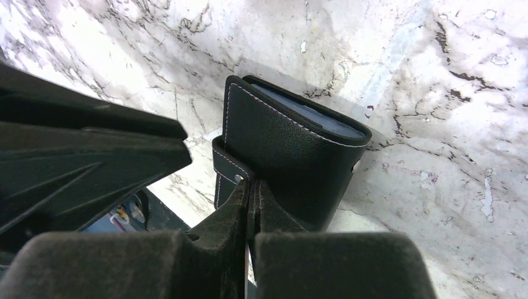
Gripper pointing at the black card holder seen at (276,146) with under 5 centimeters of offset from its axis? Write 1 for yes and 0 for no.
1

